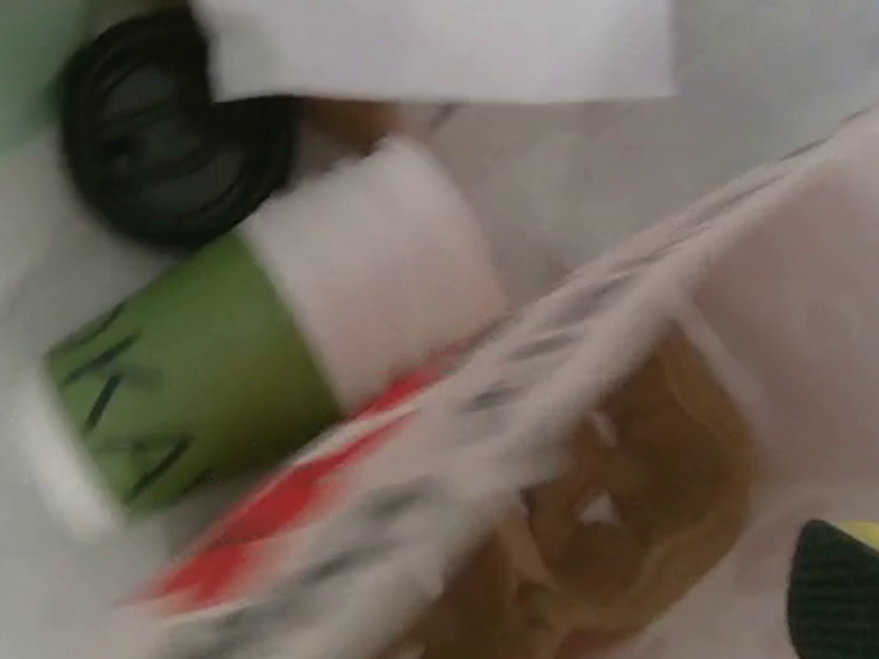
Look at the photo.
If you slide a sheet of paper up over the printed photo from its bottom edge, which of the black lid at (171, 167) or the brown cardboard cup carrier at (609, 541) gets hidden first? the brown cardboard cup carrier
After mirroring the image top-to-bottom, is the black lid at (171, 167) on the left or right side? left
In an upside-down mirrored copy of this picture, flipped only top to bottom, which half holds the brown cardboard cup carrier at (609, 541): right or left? right
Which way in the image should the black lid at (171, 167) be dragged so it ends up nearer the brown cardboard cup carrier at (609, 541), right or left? right
